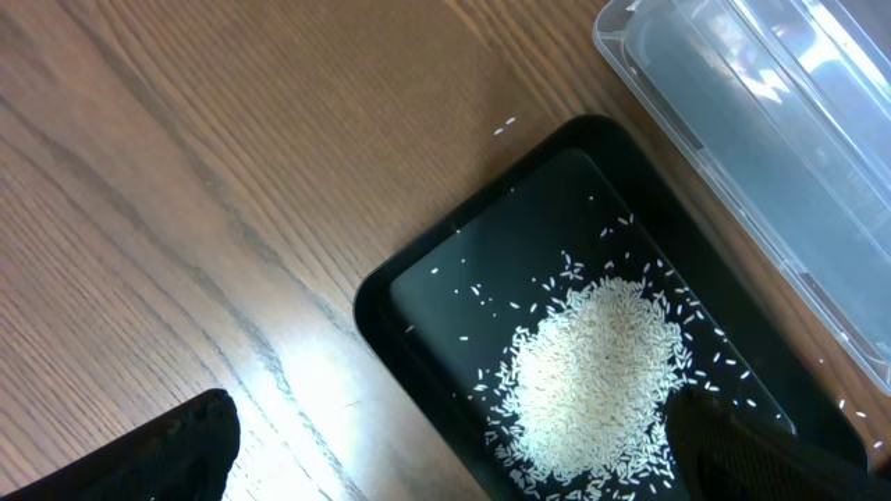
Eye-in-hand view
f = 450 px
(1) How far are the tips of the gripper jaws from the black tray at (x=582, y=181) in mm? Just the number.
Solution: 226
